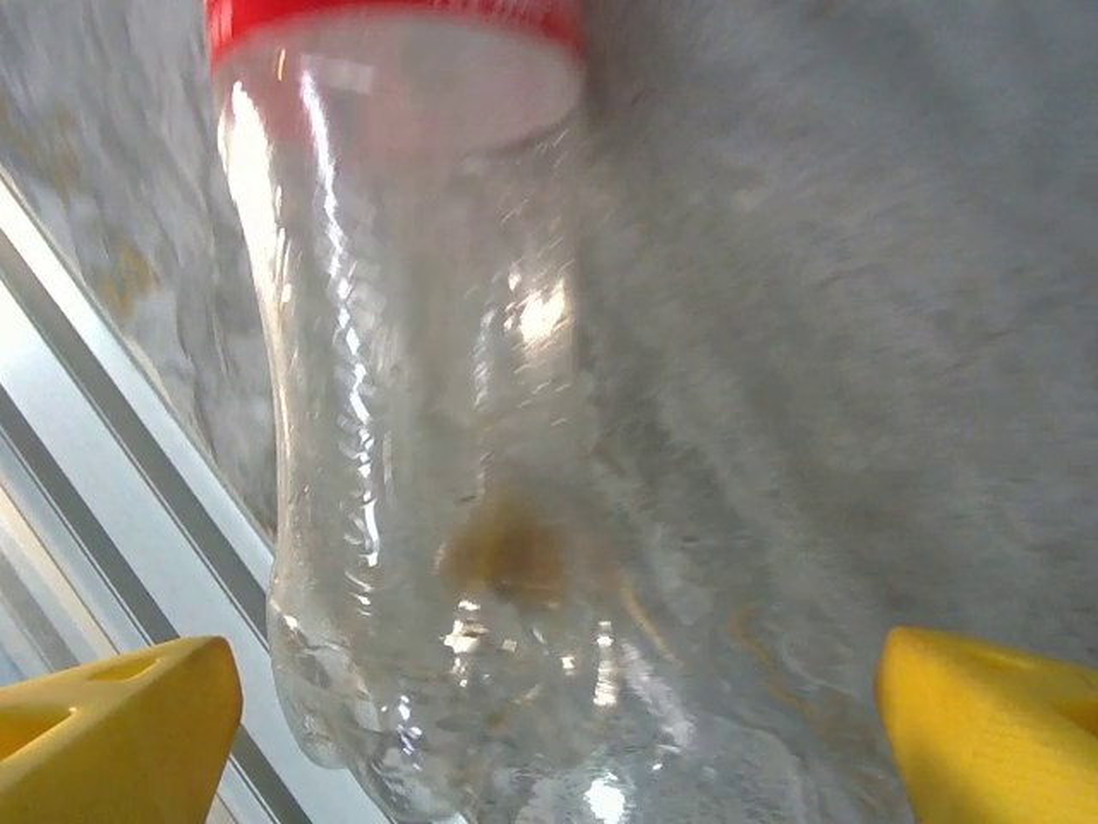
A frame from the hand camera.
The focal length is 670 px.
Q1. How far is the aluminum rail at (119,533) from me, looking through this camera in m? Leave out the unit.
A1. 0.174

